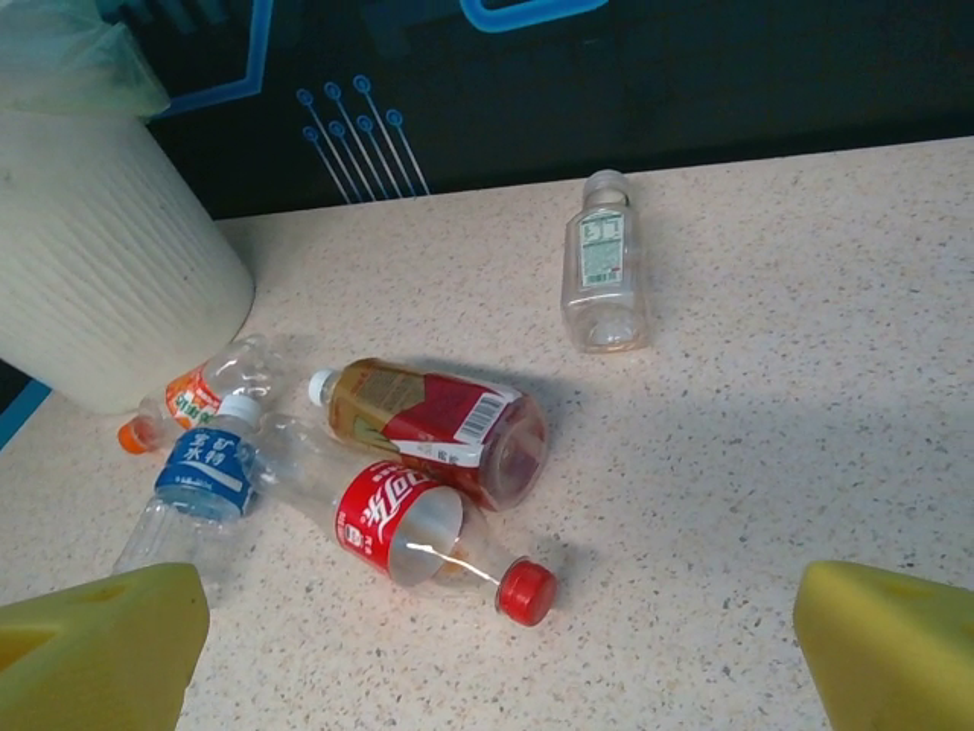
**Question:** If you packed items into a bag while scanning the picture left to right, would the cola bottle at pixel (410,526) go in after the green-labelled bottle at pixel (603,273)?
**Answer:** no

**Question:** From the camera, which is not to the left of the other, the cola bottle at pixel (410,526) or the green-labelled bottle at pixel (603,273)?
**Answer:** the green-labelled bottle

**Question:** Pulling a blind down over this picture from the top, which disappears first: the cola bottle at pixel (410,526) or the green-labelled bottle at pixel (603,273)?
**Answer:** the green-labelled bottle

